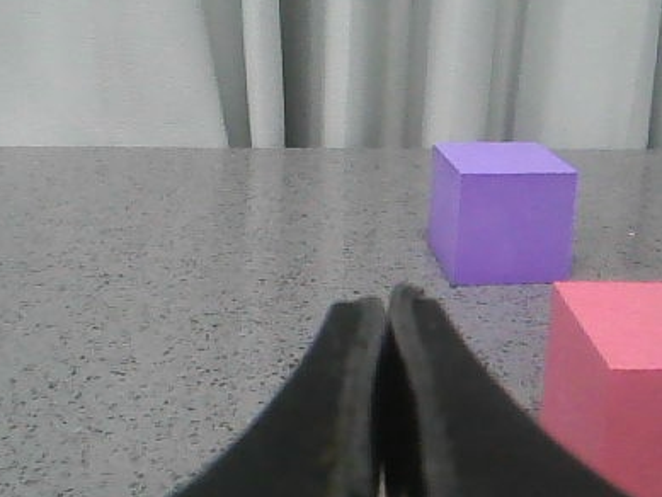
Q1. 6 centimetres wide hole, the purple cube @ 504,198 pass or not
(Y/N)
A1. N.

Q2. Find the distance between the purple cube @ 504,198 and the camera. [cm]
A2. 41.2 centimetres.

